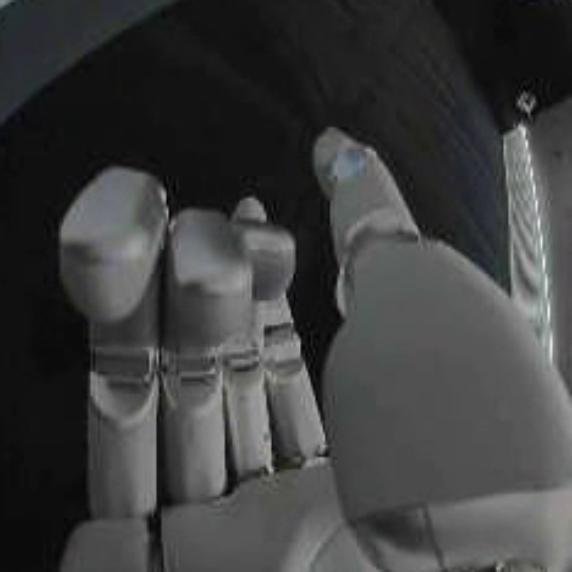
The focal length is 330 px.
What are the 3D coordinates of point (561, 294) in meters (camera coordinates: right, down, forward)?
(1.449, 0.047, 1.358)

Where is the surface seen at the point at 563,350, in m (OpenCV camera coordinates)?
(1.334, 0.268, 1.225)

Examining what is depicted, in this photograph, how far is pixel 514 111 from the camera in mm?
2260

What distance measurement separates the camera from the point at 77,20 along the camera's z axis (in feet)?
0.743

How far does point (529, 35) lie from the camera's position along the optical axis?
71.81 inches

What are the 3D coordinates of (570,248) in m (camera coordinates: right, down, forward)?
(1.584, -0.163, 1.397)

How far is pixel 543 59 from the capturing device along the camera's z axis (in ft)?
6.072

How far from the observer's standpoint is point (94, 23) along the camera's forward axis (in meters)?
0.251

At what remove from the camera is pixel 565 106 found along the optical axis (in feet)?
6.009

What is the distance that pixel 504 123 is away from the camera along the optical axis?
7.788 ft

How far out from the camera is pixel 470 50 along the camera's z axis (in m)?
2.214

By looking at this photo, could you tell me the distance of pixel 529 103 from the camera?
2.138 metres
